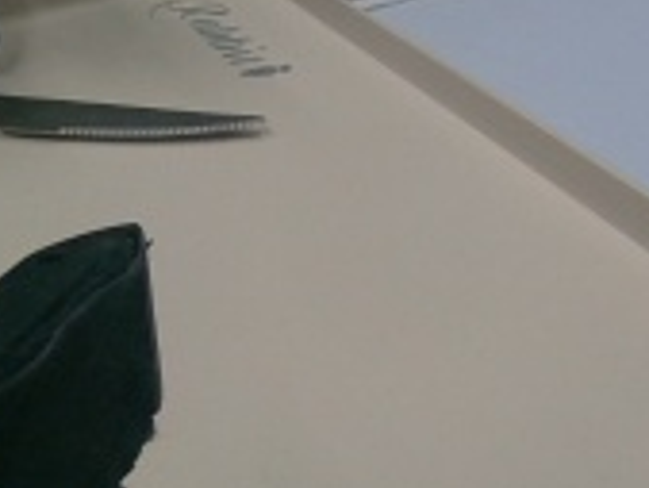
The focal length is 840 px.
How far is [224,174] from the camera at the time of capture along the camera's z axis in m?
0.29

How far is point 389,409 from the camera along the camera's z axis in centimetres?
20.3

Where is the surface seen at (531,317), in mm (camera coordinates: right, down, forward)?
(56, 20, 219)

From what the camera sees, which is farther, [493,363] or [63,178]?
[63,178]

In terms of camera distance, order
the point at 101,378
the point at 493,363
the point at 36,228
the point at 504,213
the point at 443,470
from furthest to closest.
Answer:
the point at 36,228 → the point at 504,213 → the point at 493,363 → the point at 443,470 → the point at 101,378

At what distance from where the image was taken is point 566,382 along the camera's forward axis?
0.659 ft

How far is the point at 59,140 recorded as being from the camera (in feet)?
1.04

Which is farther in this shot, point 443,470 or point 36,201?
point 36,201

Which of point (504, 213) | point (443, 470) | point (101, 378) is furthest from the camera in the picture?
point (504, 213)

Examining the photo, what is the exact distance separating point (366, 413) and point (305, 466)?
2.0cm

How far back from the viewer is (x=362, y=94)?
1.055ft

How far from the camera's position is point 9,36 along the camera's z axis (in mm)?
393

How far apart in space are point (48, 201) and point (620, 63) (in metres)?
0.22

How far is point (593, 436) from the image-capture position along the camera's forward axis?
0.617ft

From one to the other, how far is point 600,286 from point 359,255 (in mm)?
70

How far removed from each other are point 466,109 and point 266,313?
11.2cm

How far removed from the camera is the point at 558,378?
202mm

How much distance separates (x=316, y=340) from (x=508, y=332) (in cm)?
5.1

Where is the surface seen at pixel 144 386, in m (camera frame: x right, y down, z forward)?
(-0.018, 0.014, 0.088)

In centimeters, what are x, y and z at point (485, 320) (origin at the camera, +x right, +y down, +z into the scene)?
(4.4, 2.1, 22.1)

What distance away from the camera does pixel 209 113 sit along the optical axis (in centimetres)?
31.3

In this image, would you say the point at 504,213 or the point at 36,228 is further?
the point at 36,228

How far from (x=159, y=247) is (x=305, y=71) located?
0.11 metres
